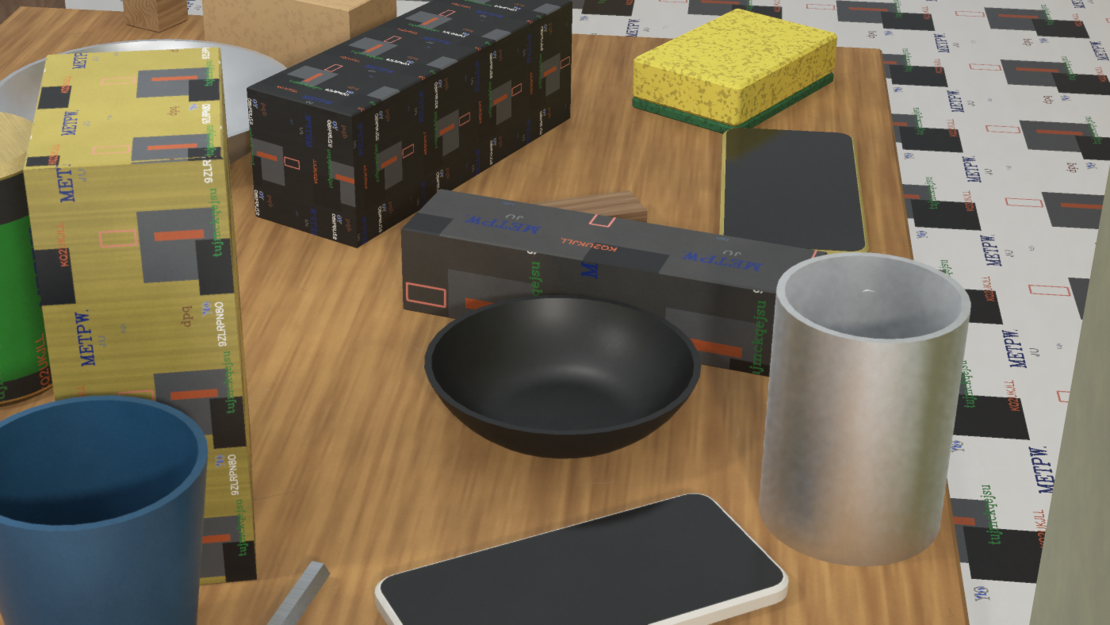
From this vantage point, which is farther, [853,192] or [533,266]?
[853,192]

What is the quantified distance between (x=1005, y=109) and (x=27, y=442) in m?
2.358

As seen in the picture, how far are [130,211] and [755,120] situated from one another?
534 millimetres

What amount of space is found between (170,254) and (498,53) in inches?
15.91

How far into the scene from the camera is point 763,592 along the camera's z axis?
0.661 m

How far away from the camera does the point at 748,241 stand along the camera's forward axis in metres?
0.832

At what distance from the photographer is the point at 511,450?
73.9 centimetres

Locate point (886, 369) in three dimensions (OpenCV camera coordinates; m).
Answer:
(0.118, 0.020, 0.647)

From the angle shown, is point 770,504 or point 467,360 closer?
point 770,504

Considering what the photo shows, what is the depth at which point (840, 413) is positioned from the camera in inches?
25.95

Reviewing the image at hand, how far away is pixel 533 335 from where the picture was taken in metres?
0.806

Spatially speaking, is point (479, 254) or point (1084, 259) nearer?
point (479, 254)

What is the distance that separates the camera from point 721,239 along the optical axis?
0.833 m

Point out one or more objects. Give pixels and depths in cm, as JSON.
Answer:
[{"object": "sponge", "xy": [733, 70], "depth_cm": 105.2}, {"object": "phone", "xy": [599, 574], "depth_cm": 66.8}]

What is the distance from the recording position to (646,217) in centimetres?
93.0

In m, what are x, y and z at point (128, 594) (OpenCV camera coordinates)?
(-0.133, 0.088, 0.570)

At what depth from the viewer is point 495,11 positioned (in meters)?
1.014

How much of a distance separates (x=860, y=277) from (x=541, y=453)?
0.144 meters
